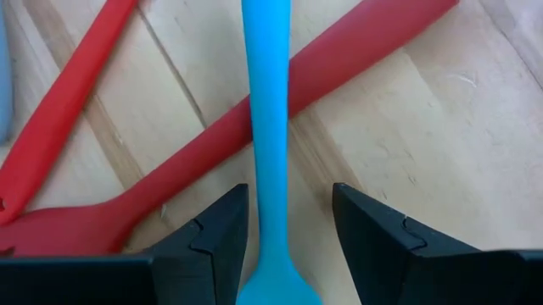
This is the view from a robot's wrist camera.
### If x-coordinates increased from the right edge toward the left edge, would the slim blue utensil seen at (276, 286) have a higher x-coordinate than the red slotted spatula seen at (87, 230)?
no

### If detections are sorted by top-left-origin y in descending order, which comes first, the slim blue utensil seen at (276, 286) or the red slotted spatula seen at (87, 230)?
the slim blue utensil

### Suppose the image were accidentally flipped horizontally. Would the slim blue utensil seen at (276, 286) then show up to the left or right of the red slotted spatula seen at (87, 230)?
left

